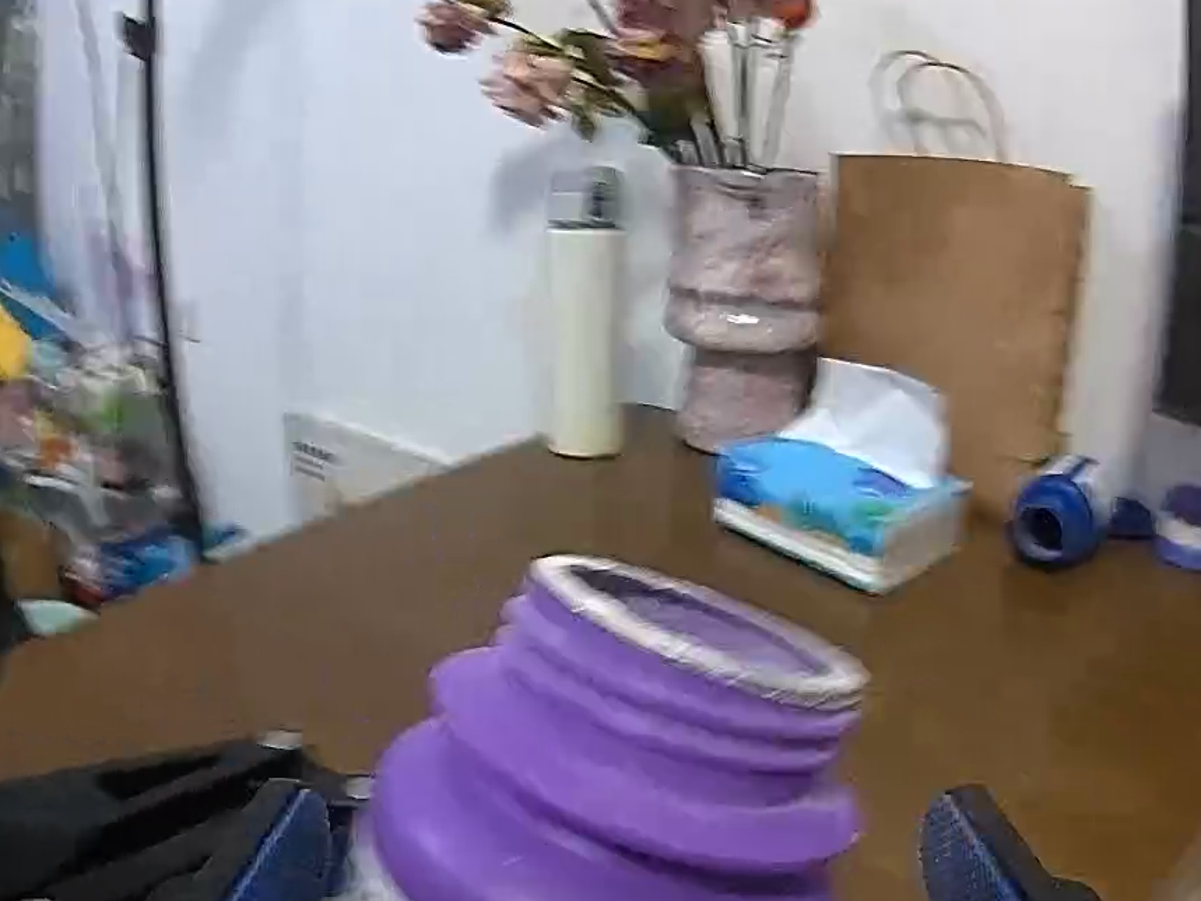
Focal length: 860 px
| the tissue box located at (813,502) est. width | 7.1 centimetres. |
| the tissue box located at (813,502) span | 16.1 centimetres. |
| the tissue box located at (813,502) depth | 50.6 centimetres. |
